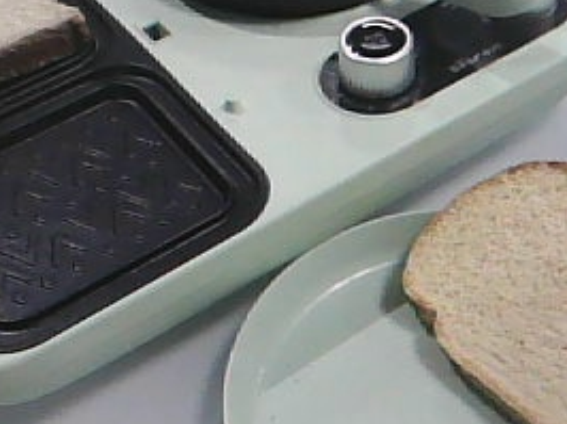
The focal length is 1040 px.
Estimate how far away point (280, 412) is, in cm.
42.2
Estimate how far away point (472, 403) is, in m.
0.42
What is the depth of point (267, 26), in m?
0.49
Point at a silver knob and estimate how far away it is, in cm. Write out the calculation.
Location: (374, 41)
Opposite edges: (376, 15), (376, 96)
Size in pixels = 96 - 15 = 81 px
Actual size: about 3.6 cm
Distance from the camera = focal length * actual size / size in pixels = 1040 * 3.6 / 81 = 46.2 cm
